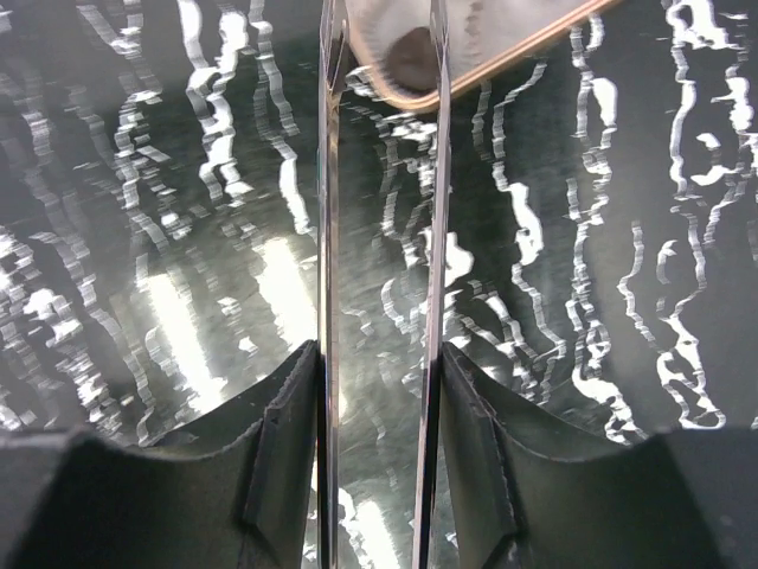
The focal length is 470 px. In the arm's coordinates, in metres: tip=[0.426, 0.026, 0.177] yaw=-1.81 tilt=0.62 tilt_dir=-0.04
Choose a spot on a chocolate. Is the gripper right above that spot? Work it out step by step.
Chocolate: pixel (411, 58)
Going straight down, the gripper lands at: (415, 252)
Offset right in the image ≈ -0.001 m
Offset up in the image ≈ 0.115 m
Image right, in the arm's axes = (cos(yaw), sin(yaw)) = (cos(-1.81), sin(-1.81)) = (-0.237, -0.972)
Image up, in the arm's axes = (-sin(yaw), cos(yaw)) = (0.972, -0.237)
Move = offset right × image right + offset up × image up = -0.001 × (-0.237, -0.972) + 0.115 × (0.972, -0.237) = (0.112, -0.026) m
New position = tip + move = (0.426, 0.026) + (0.112, -0.026) = (0.538, 0.000) m
Distance to move = √(0.112² + (-0.026)²) = 0.115 m
Lined up (within 0.02 m)? 0.115 ≥ 0.02, so no
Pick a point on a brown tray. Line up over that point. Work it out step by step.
Brown tray: pixel (493, 32)
Going straight down, the gripper lands at: (415, 252)
Offset right in the image ≈ 0.043 m
Offset up in the image ≈ 0.126 m
Image right, in the arm's axes = (cos(yaw), sin(yaw)) = (cos(-1.81), sin(-1.81)) = (-0.237, -0.972)
Image up, in the arm's axes = (-sin(yaw), cos(yaw)) = (0.972, -0.237)
Move = offset right × image right + offset up × image up = 0.043 × (-0.237, -0.972) + 0.126 × (0.972, -0.237) = (0.112, -0.072) m
New position = tip + move = (0.426, 0.026) + (0.112, -0.072) = (0.538, -0.046) m
Distance to move = √(0.112² + (-0.072)²) = 0.133 m
Lined up already (within 0.02 m)? 0.133 ≥ 0.02, so no
